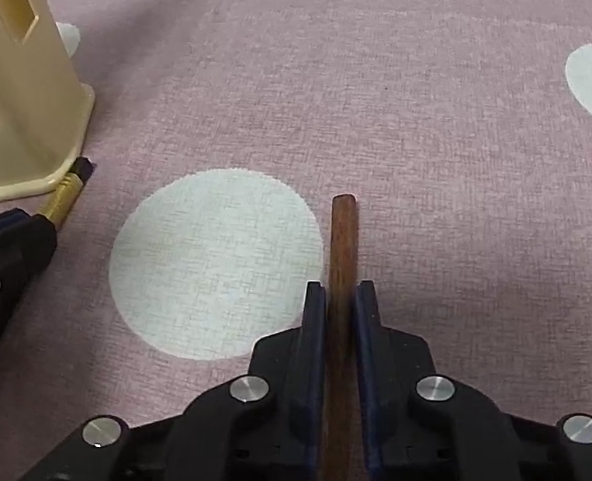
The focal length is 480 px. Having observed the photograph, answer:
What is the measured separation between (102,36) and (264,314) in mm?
192

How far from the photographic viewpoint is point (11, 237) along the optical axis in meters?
0.136

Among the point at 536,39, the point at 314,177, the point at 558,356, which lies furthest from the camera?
the point at 536,39

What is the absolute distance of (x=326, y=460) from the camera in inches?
4.39

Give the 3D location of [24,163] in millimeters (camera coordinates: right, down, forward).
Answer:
(-108, -27, 165)

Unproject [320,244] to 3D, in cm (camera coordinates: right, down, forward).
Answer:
(0.8, 0.1, 14.7)

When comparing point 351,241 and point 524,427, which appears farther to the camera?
point 351,241

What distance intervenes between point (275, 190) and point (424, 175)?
5.0cm

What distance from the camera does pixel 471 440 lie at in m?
0.063

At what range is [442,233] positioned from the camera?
14.3 cm

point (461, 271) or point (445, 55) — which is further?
point (445, 55)

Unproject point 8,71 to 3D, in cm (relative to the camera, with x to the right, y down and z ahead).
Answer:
(-10.1, -5.4, 13.6)

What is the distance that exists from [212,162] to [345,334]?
85 millimetres

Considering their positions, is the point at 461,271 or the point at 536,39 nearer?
the point at 461,271

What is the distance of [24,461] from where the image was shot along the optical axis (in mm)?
119

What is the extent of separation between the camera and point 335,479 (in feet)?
0.357

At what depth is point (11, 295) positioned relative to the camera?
0.147 metres

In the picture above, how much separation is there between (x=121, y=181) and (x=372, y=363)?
0.414 feet

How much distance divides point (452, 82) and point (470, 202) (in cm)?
5.9

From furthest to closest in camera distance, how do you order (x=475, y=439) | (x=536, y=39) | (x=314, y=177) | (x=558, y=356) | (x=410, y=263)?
(x=536, y=39) > (x=314, y=177) > (x=410, y=263) > (x=558, y=356) > (x=475, y=439)

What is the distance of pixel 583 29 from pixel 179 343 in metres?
0.224

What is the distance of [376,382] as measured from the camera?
8.0 centimetres

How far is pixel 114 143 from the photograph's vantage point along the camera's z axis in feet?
0.607
